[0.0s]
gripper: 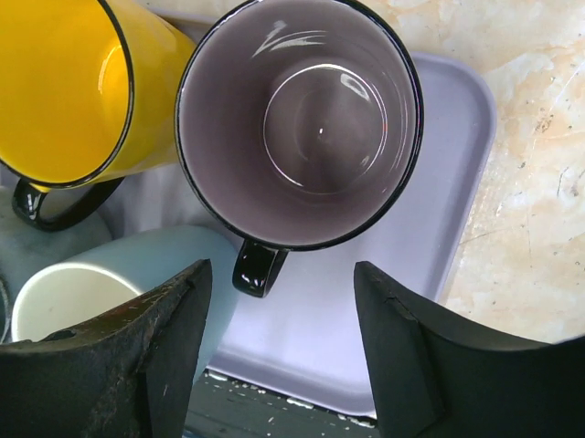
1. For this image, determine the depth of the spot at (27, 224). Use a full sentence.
The camera sees the spot at (27, 224) at a depth of 18.7 cm.
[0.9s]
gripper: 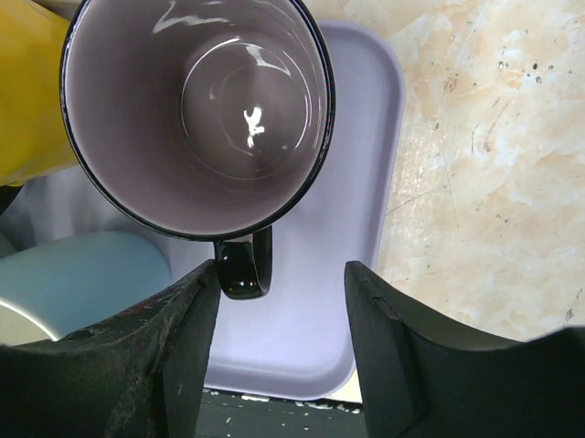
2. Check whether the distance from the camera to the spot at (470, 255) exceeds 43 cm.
no
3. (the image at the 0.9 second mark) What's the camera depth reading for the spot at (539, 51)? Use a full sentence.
The camera's distance to the spot at (539, 51) comes out to 17.9 cm.
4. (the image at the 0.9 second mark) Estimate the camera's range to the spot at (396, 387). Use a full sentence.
The image puts the spot at (396, 387) at a depth of 8.4 cm.
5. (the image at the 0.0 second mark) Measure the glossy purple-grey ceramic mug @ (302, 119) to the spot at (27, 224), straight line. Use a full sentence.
Measured point to point, the glossy purple-grey ceramic mug @ (302, 119) and the spot at (27, 224) are 15.5 cm apart.
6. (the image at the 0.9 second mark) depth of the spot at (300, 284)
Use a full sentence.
Looking through the camera, the spot at (300, 284) is about 22.0 cm away.
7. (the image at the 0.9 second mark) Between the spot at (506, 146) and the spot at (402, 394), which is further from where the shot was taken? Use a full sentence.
Comparing the spot at (402, 394) with the spot at (506, 146), the object at greater depth is the spot at (506, 146).
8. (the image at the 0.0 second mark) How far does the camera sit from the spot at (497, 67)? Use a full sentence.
The spot at (497, 67) sits 18.2 cm from the camera.
